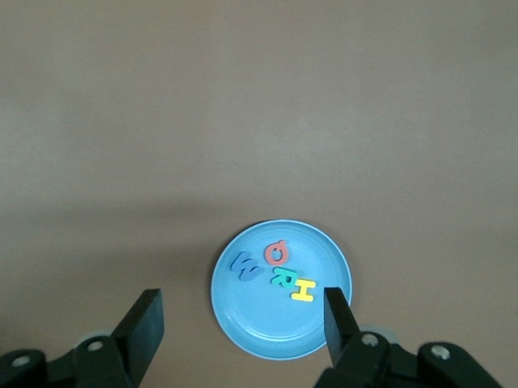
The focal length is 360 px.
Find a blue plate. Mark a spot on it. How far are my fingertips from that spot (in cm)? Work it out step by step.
Where the fingertips would meet: at (243, 298), depth ≈ 16.4 cm
Blue plate: at (267, 305), depth ≈ 50.7 cm
Ahead = object depth - fingertip depth = 50.7 - 16.4 = 34.3 cm
Right of the fingertips ≈ 1.3 cm
Down from the fingertips ≈ 13.5 cm
Straight-line distance = sqrt(ahead^2 + right^2 + down^2) = sqrt(34.3^2 + 1.3^2 + 13.5^2) = 36.9 cm
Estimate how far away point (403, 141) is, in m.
0.527
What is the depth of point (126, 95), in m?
0.505
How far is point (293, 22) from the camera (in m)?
0.520
